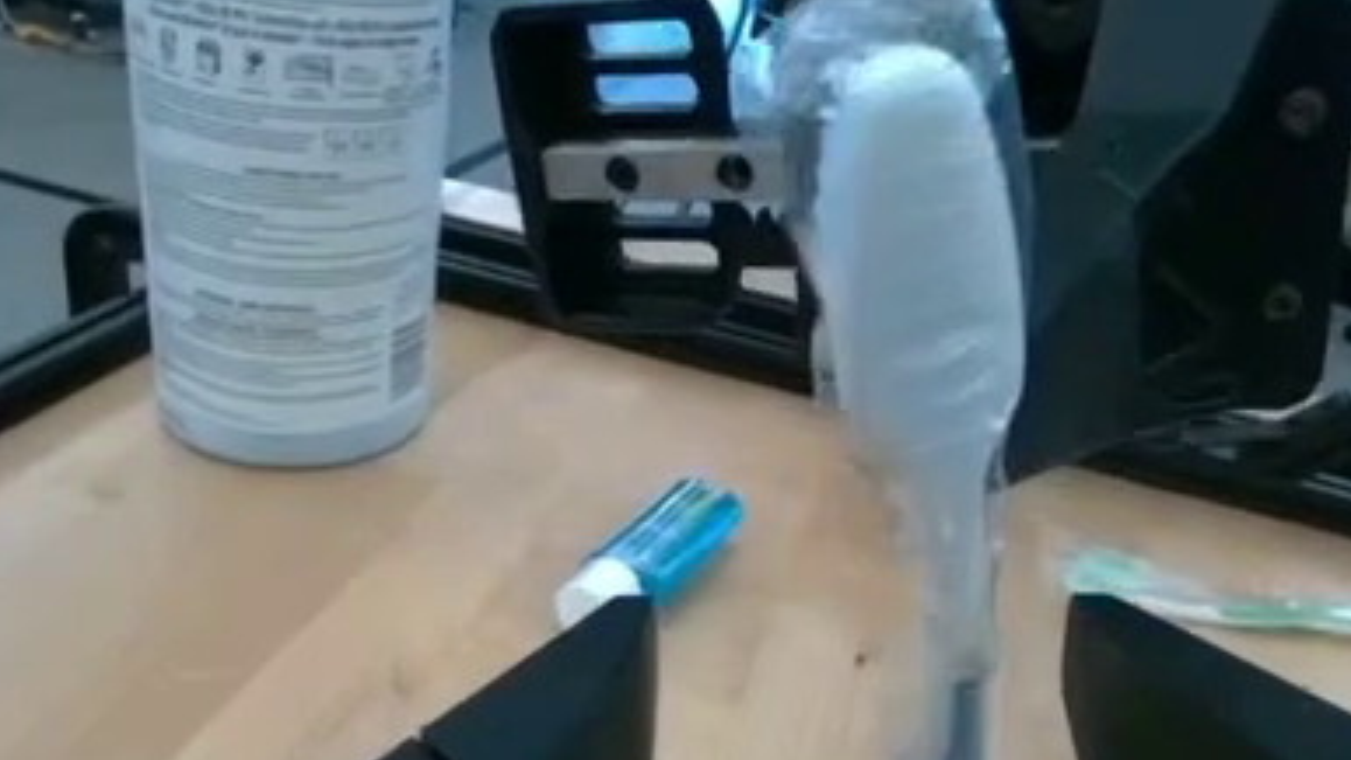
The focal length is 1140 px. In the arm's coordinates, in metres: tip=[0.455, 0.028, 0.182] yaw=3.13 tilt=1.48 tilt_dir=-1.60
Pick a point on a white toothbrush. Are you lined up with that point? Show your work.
White toothbrush: pixel (915, 253)
Where the gripper would land if it went straight down: (856, 632)
Error right in the image: about -0.004 m
Error up in the image: about -0.006 m (as if seen from straight overhead; perspective puts the point's pixel above the landing spot)
Image right, in the arm's axes = (cos(yaw), sin(yaw)) = (cos(3.13), sin(3.13)) = (-1.000, 0.012)
Image up, in the arm's axes = (-sin(yaw), cos(yaw)) = (-0.012, -1.000)
Move = error right * image right + error up * image up = -0.004 * (-1.000, 0.012) + (-0.006) * (-0.012, -1.000) = (0.004, 0.006) m
Target = tip + move = (0.455, 0.028) + (0.004, 0.006) = (0.459, 0.034) m
Distance to move = sqrt(0.004^2 + 0.006^2) = 0.007 m
Lined up (within 0.02 m)? 0.007 < 0.02, so yes
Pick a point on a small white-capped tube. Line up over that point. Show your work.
Small white-capped tube: pixel (656, 544)
Where the gripper would land if it went straight down: (856, 632)
Error right in the image: about -0.019 m
Error up in the image: about 0.254 m
Image right, in the arm's axes = (cos(yaw), sin(yaw)) = (cos(3.13), sin(3.13)) = (-1.000, 0.012)
Image up, in the arm's axes = (-sin(yaw), cos(yaw)) = (-0.012, -1.000)
Move = error right * image right + error up * image up = -0.019 * (-1.000, 0.012) + 0.254 * (-0.012, -1.000) = (0.016, -0.254) m
Target = tip + move = (0.455, 0.028) + (0.016, -0.254) = (0.471, -0.226) m
Distance to move = sqrt(0.016^2 + (-0.254)^2) = 0.255 m
Lined up before the move (within 0.02 m)? 0.255 >= 0.02, so no
